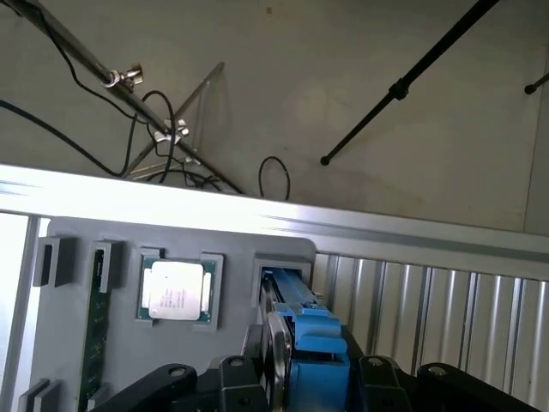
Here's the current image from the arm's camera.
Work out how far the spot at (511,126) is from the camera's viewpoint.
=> around 1.181 m
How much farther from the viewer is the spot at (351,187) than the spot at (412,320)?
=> around 0.856 m
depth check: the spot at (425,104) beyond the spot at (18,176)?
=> yes
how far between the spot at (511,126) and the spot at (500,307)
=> around 1.170 m
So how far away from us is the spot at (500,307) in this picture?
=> around 0.283 m
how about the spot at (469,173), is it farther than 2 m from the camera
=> no
